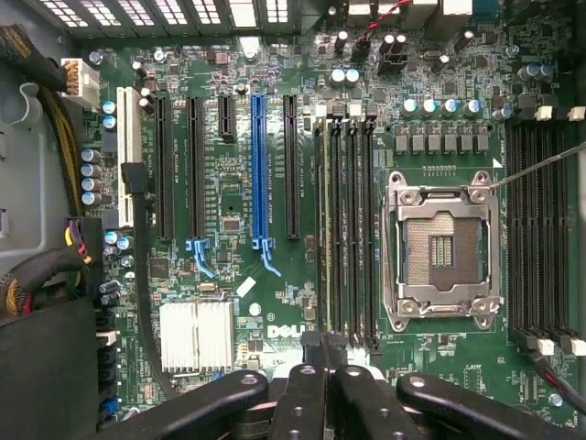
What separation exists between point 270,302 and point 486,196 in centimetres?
15.5

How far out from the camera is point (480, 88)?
0.772 ft

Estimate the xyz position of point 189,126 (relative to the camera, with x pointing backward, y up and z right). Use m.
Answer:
(-0.228, 0.062, -0.065)

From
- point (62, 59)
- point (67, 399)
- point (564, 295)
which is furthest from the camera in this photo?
point (564, 295)

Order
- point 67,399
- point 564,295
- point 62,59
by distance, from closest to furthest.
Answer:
point 67,399 < point 62,59 < point 564,295

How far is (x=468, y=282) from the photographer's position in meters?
0.233

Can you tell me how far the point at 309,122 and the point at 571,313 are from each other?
213 mm

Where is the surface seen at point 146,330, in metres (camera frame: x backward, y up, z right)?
(-0.230, -0.068, -0.093)

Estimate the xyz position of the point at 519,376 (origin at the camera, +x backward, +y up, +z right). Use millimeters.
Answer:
(-236, -101, 151)

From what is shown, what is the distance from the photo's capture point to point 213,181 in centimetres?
23.5

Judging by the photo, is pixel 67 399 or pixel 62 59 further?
pixel 62 59

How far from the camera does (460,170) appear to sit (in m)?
0.235

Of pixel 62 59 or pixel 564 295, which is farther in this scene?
pixel 564 295

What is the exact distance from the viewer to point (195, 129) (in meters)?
0.228

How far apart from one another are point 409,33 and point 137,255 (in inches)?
8.89

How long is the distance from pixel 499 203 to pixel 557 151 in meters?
0.049

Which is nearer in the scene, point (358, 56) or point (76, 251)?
point (76, 251)

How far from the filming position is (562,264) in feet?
0.761

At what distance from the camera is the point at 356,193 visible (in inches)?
9.18

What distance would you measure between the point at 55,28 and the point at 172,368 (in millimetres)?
222

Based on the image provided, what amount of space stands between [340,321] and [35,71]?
216 mm

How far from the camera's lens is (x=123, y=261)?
23.4 centimetres

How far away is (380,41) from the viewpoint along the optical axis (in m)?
0.234
